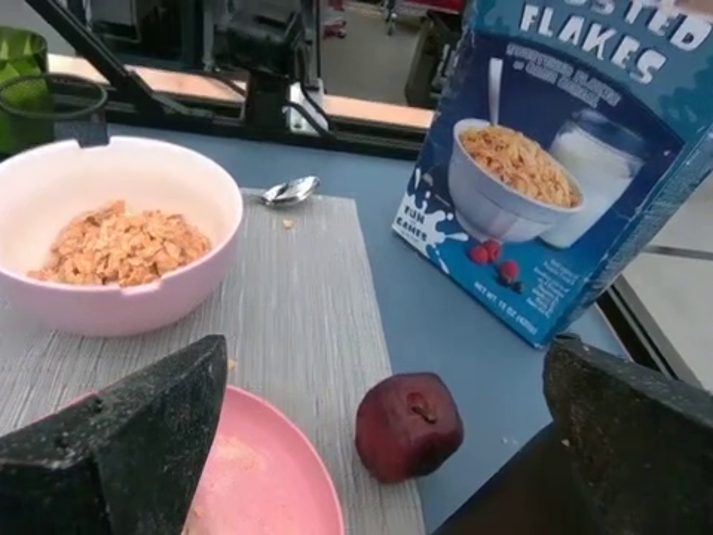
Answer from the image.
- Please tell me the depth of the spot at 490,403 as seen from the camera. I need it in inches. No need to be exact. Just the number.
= 15
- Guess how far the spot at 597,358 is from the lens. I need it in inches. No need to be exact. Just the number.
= 4
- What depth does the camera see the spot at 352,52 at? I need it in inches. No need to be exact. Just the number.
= 133
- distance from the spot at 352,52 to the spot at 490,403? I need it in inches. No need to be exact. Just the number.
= 134
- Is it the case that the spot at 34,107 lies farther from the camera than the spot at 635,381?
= yes
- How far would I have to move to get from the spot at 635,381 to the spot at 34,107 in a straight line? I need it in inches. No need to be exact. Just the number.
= 21
